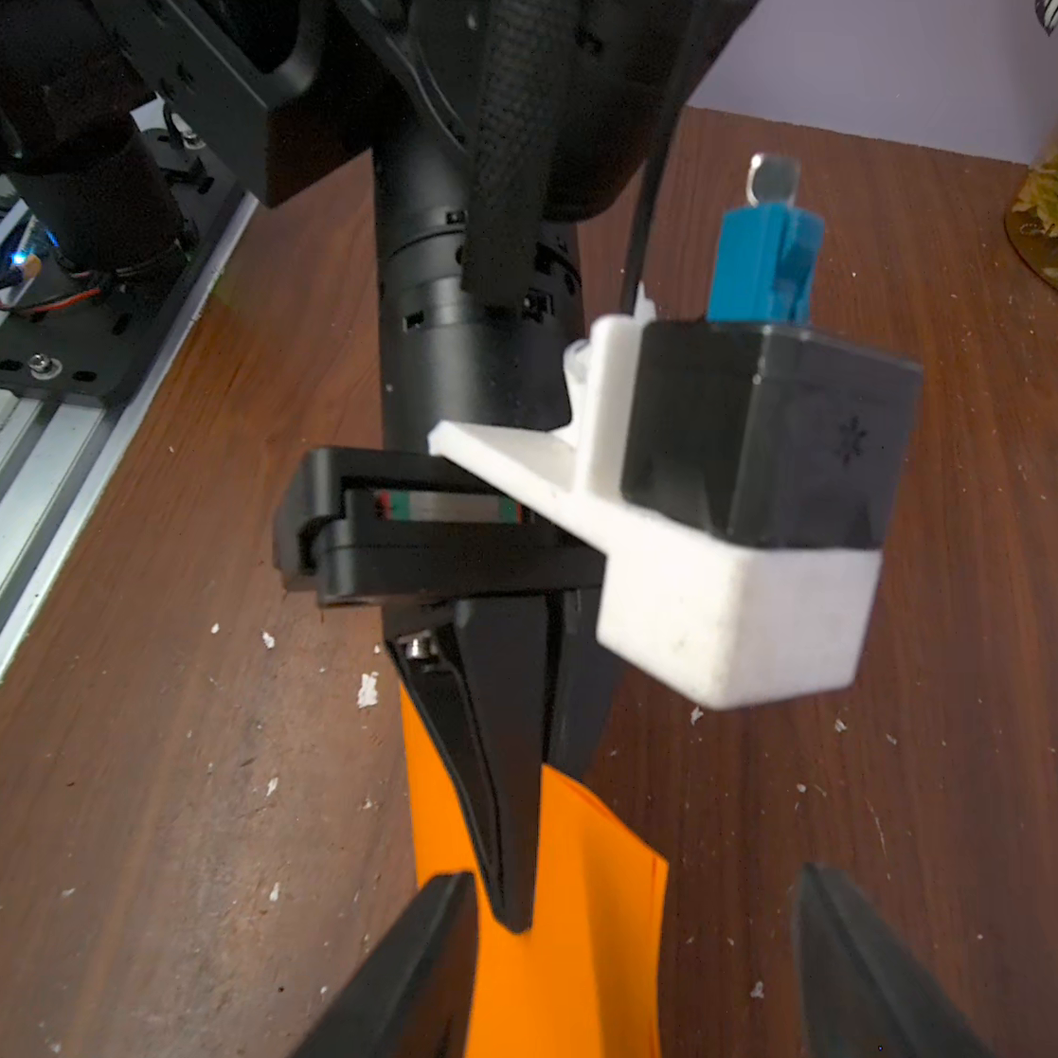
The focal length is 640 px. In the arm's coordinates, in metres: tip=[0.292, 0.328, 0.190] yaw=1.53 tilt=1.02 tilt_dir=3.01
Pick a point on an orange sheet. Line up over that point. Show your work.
Orange sheet: at (566, 979)
Going straight down, the gripper lands at: (577, 927)
Gap right in the picture ≈ -0.002 m
Gap up in the picture ≈ -0.009 m
Picture right, in the arm's axes = (cos(yaw), sin(yaw)) = (cos(1.53), sin(1.53)) = (0.041, 0.999)
Picture up, in the arm's axes = (-sin(yaw), cos(yaw)) = (-0.999, 0.041)
Move = gap right * picture right + gap up * picture up = -0.002 * (0.041, 0.999) + (-0.009) * (-0.999, 0.041) = (0.009, -0.002) m
New position = tip + move = (0.292, 0.328) + (0.009, -0.002) = (0.301, 0.326) m
Length of the move = sqrt(0.009^2 + (-0.002)^2) = 0.009 m
Lined up already (within 0.02 m)? 0.009 < 0.02, so yes
